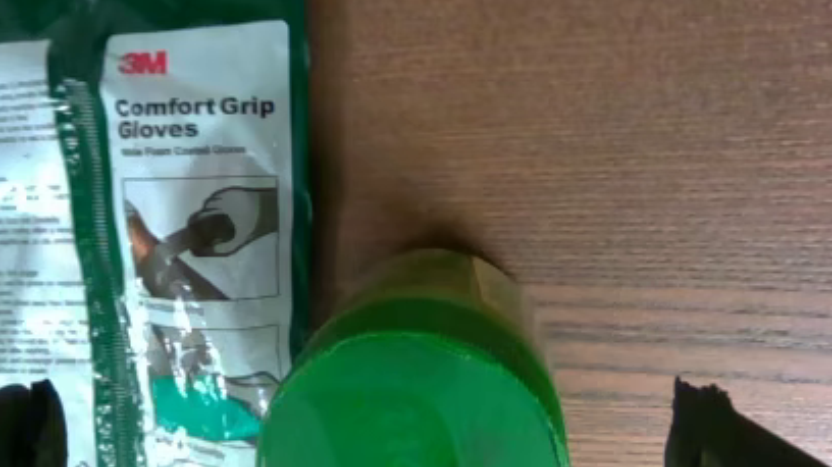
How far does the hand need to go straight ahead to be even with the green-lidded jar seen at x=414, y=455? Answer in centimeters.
Around 2.8 cm forward.
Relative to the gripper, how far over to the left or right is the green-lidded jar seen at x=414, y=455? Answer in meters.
That's 0.014 m right.
